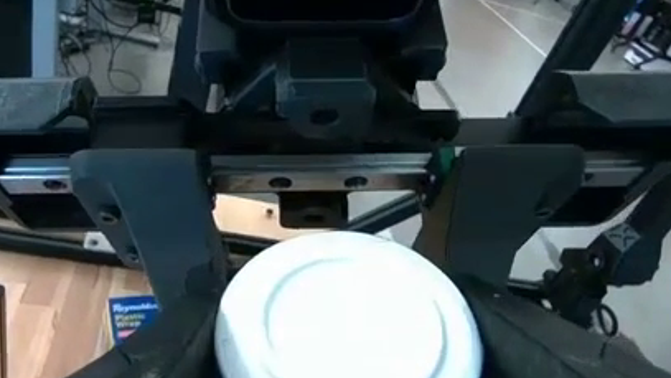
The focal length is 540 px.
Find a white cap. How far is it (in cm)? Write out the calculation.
Pixel: (345, 337)
Endpoints: (218, 361), (482, 361)
Size in pixels = 482 - 218 = 264 px
Real size ~ 4.2 cm
Depth = focal length * real size / size in pixels = 540 * 4.2 / 264 = 8.6 cm
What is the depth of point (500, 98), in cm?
361.5
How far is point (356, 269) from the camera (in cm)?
9.8
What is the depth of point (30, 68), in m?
2.223
